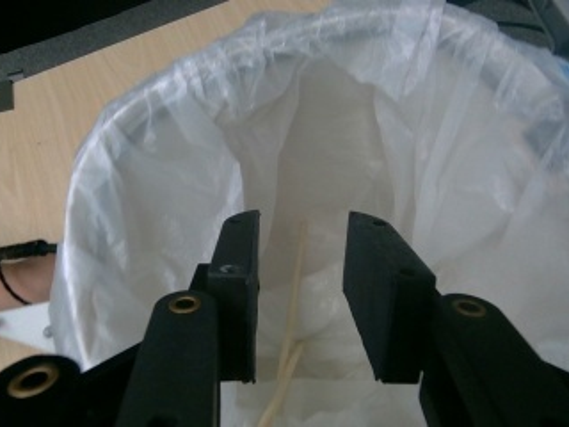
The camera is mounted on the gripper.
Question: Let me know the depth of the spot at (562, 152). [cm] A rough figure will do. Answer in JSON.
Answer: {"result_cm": 16}

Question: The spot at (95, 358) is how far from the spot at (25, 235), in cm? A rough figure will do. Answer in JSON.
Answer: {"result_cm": 34}

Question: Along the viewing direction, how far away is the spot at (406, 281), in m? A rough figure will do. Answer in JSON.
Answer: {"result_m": 0.07}

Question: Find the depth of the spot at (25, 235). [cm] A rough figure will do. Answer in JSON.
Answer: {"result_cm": 39}

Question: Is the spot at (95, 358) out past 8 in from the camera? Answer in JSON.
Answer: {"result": false}

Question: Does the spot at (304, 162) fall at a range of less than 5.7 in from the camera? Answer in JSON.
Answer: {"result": false}

